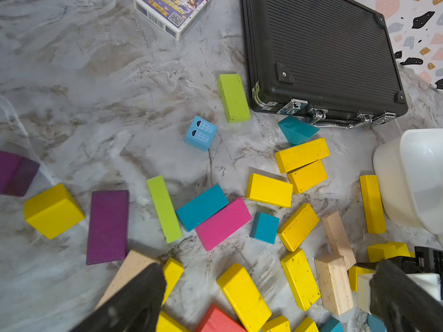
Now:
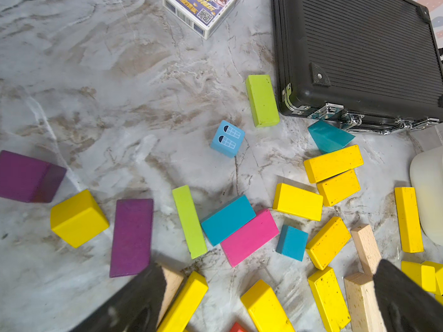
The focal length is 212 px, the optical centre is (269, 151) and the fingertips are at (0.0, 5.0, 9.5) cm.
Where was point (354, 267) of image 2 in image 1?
[324, 249]
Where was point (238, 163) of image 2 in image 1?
[212, 156]
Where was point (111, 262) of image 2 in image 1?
[88, 252]
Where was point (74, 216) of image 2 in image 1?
[48, 207]
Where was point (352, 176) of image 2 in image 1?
[320, 166]
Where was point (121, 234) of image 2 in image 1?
[97, 224]
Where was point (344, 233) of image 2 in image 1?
[313, 217]
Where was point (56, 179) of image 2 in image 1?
[28, 174]
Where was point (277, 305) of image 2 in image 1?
[251, 284]
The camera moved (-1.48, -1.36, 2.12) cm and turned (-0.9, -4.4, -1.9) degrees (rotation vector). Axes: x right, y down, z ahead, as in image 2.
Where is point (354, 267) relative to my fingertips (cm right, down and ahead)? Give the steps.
In image 1: (324, 249)
Lens distortion: small
Without the rotation = (324, 249) rotated by (0.9, 4.4, 1.9) degrees = (338, 249)
Parallax in y = 249 - 267 = -18 px
Pixels from centre = 249 - 151 = 98 px
Depth = (focal length * move down - pixels from centre * move ahead) / parallax = (212 * (-1.36) - 98 * 2.12) / (-18) = (-288.32 - 207.76) / (-18) = -496.08 / (-18) = 27.6 cm
Right of the camera ≈ 11.2 cm
Down from the camera ≈ 14.1 cm
Offset = (right, down, depth) - fingertips = (11.2, 14.1, 27.6) - (0.0, 5.0, 9.5) = (11.2, 9.1, 18.1) cm
Between the fingers? no
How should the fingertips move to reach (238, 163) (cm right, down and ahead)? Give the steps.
In image 1: (212, 156)
Lens distortion: small
Without the rotation = (212, 156) rotated by (0.9, 4.4, 1.9) degrees = (229, 151)
Parallax in y = 151 - 163 = -12 px
Pixels from centre = 151 - 151 = 0 px
Depth = (focal length * move down - pixels from centre * move ahead) / parallax = (212 * (-1.36) - 0 * 2.12) / (-12) = (-288.32 - 0) / (-12) = -288.32 / (-12) = 24.0 cm
Right of the camera = (x - centre x) * depth / focal length = (238 - 269) * 24.0 / 212 = -3.5 cm
Down from the camera = (y - centre y) * depth / focal length = (163 - 151) * 24.0 / 212 = 1.4 cm
Offset = (right, down, depth) - fingertips = (-3.5, 1.4, 24.0) - (0.0, 5.0, 9.5) = (-3.5, -3.6, 14.5) cm
Between the fingers? no
